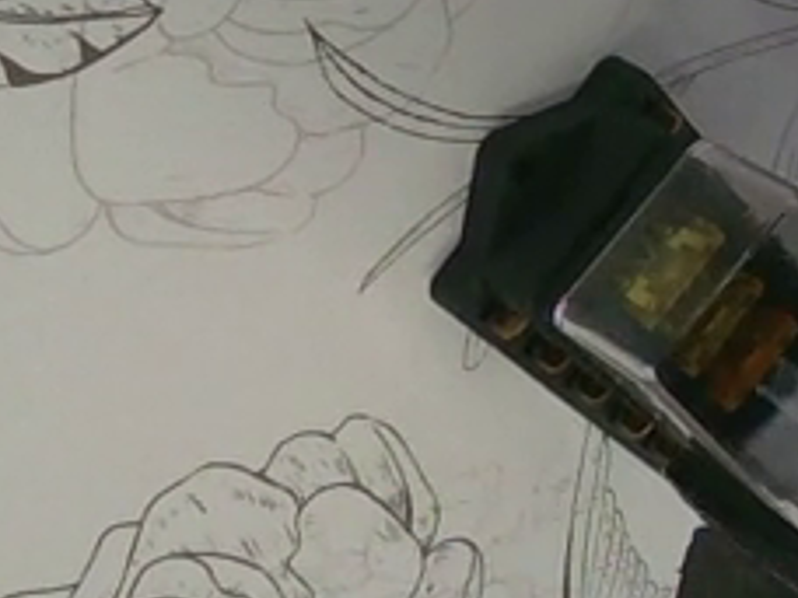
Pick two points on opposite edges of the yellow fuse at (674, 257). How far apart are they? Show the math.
Actual size ≈ 1.9 cm
Opposite edges: (634, 315), (701, 220)
Size in the image = √((701 - 634)² + (315 - 220)²) = 116 px
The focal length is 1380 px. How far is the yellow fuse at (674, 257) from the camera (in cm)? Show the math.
Depth = focal length × actual size / size in the image = 1380 × 1.9 / 116 = 22.6 cm
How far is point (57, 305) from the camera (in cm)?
20.5
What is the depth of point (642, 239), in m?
0.223
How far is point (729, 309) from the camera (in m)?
0.229
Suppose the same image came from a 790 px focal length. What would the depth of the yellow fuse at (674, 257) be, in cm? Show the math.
Depth = focal length × actual size / size in the image = 790 × 1.9 / 116 = 12.9 cm
